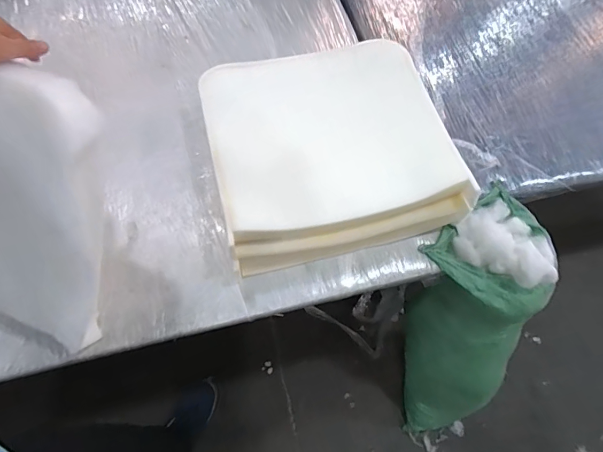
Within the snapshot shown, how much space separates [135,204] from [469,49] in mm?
917

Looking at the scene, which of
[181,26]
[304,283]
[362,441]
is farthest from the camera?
[362,441]

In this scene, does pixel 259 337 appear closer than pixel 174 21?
No

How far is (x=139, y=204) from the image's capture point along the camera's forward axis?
0.847 meters

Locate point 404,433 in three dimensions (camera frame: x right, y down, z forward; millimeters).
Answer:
(312, 625, 1231)

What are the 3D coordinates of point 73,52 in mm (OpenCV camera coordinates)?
(-575, -437, 1028)

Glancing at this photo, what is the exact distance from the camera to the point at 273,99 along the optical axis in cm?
84.1

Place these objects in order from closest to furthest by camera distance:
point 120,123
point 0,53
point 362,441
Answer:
point 0,53 → point 120,123 → point 362,441

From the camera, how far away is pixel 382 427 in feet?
4.094

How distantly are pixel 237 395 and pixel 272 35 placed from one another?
1047mm

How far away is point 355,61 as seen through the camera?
876 millimetres

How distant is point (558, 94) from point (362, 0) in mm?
568

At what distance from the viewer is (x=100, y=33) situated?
3.493 feet

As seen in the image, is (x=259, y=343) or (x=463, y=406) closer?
(x=463, y=406)

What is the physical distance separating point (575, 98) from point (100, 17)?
1.237m

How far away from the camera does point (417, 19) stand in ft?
3.626

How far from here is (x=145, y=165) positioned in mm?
889

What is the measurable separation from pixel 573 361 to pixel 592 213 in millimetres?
593

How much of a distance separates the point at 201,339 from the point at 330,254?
0.701 metres

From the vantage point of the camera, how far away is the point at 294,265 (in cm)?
78.4

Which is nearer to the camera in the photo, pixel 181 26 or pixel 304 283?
pixel 304 283

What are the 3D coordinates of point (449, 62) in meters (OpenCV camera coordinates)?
(0.379, -0.419, 1.046)

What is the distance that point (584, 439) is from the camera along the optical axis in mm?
1238
